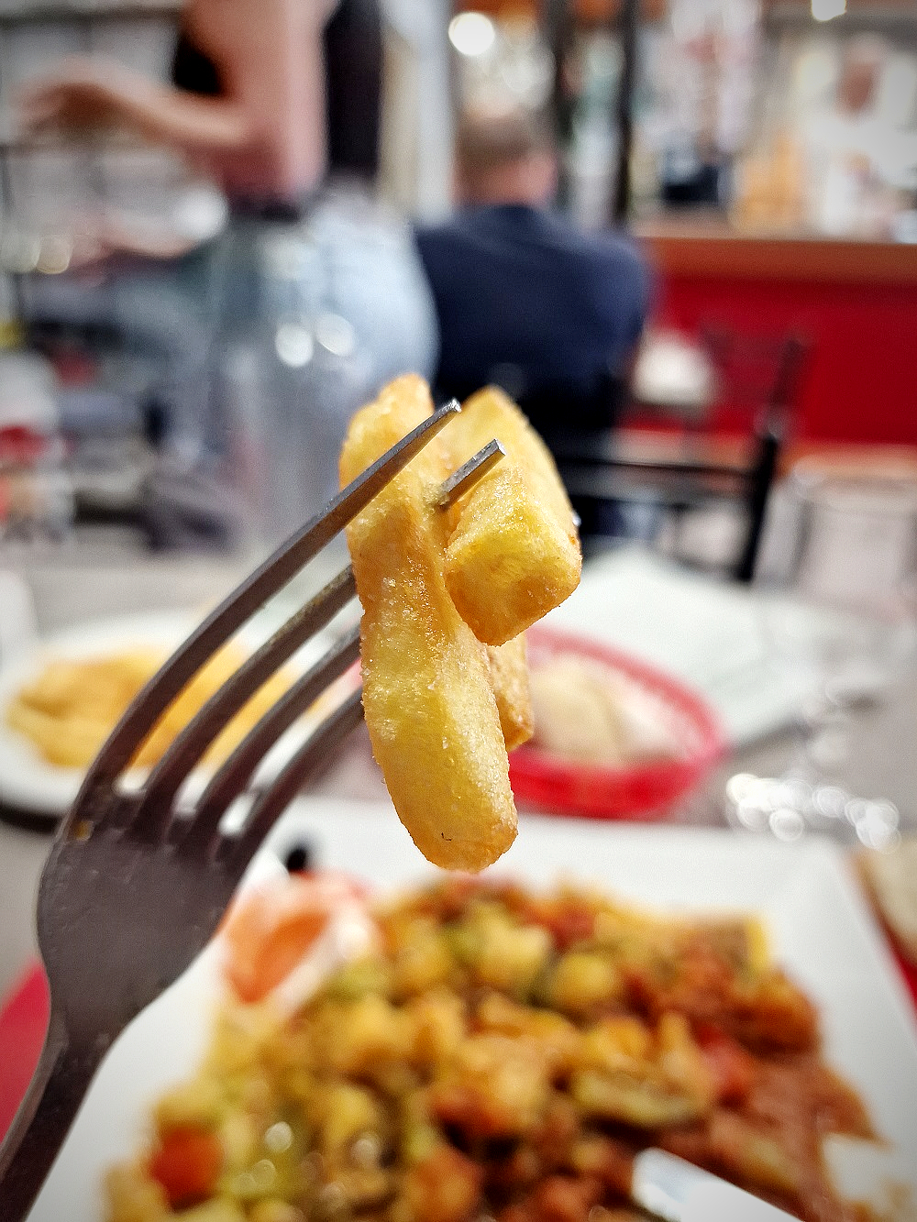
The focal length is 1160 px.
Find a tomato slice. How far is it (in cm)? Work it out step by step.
Pixel: (281, 928)
Opposite edges: (227, 979), (343, 874)
Span in pixels = sqrt((343 - 227)**2 + (979 - 874)**2) = 156 px
Physical span ~ 3.5 cm
Depth = focal length * physical span / span in pixels = 1160 * 3.5 / 156 = 26.0 cm
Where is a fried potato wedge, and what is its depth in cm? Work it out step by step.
Pixel: (425, 652)
Opposite edges: (381, 395), (461, 868)
Span in pixels = sqrt((461 - 381)**2 + (868 - 395)**2) = 480 px
Physical span ~ 6.0 cm
Depth = focal length * physical span / span in pixels = 1160 * 6.0 / 480 = 14.5 cm
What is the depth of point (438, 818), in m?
0.14
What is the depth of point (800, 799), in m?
0.32
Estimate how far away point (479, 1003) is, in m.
0.26
